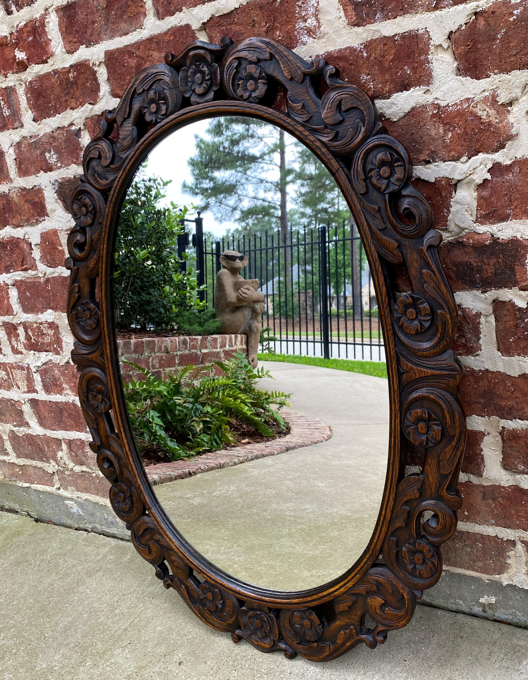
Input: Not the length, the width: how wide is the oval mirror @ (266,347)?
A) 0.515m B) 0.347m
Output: A)
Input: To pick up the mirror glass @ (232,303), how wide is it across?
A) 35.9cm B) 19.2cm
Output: A)
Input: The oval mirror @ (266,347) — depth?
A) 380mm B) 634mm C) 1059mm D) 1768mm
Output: C)
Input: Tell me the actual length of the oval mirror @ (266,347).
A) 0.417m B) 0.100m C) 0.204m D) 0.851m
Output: D)
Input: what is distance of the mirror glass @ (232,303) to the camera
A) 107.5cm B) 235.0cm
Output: A)
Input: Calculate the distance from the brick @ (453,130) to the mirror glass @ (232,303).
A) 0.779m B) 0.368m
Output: B)
